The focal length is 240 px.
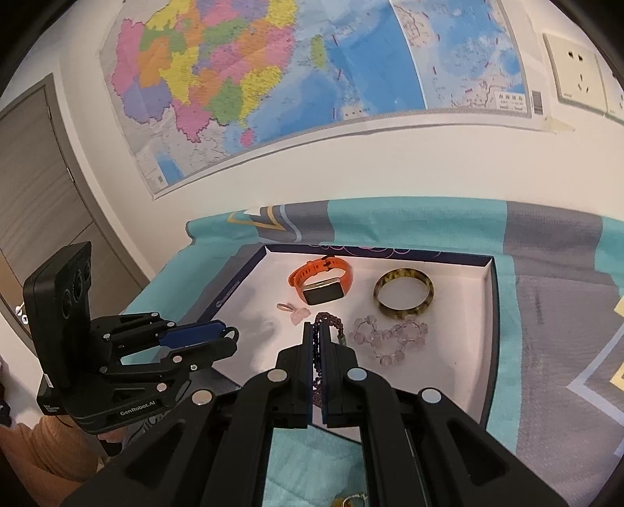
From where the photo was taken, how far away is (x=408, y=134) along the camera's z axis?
238 mm

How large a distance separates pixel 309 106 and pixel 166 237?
762mm

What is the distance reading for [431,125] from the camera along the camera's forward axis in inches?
8.49

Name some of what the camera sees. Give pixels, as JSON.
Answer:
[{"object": "clear bead bracelet", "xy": [386, 339]}]

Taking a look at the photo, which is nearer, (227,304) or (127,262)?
(227,304)

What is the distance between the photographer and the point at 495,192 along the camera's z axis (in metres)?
0.222

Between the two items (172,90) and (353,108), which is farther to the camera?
(172,90)

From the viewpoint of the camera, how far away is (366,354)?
194 mm

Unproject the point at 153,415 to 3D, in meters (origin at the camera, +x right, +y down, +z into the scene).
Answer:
(-0.095, 0.086, 0.098)

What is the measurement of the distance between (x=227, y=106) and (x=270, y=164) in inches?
5.18

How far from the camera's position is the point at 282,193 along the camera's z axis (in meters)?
0.392

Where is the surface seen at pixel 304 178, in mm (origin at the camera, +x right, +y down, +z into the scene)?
(-14, -142, 351)

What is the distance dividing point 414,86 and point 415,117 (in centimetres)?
4.0

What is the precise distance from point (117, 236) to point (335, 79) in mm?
1433

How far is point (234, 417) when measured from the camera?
0.056 meters

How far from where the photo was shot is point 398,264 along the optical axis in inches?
9.71

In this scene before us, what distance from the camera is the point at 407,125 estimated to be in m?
0.230
